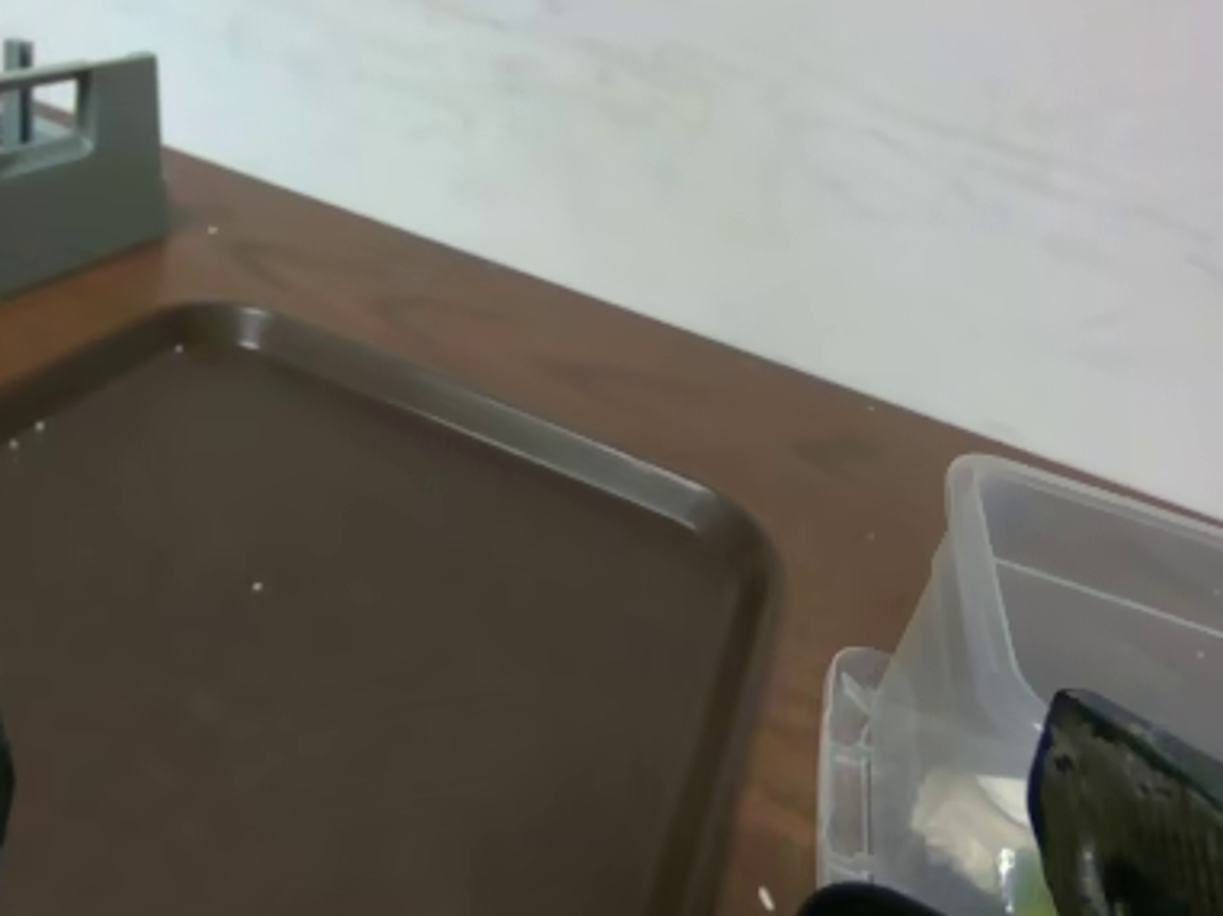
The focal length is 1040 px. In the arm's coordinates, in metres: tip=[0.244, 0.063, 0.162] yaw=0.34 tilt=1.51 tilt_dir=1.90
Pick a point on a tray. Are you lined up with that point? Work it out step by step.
Tray: pixel (363, 629)
Spot straight below the gripper: below the picture
Offset right in the picture ≈ -0.020 m
Offset up in the picture ≈ 0.203 m
Picture right, in the arm's axes = (cos(yaw), sin(yaw)) = (cos(0.34), sin(0.34)) = (0.943, 0.333)
Picture up, in the arm's axes = (-sin(yaw), cos(yaw)) = (-0.333, 0.943)
Move = offset right · picture right + offset up · picture up = -0.020 · (0.943, 0.333) + 0.203 · (-0.333, 0.943) = (-0.086, 0.185) m
Goal = tip + move = (0.244, 0.063) + (-0.086, 0.185) = (0.158, 0.248) m
Length of the move = √((-0.086)² + 0.185²) = 0.204 m
Lined up (within 0.02 m)? 0.204 ≥ 0.02, so no
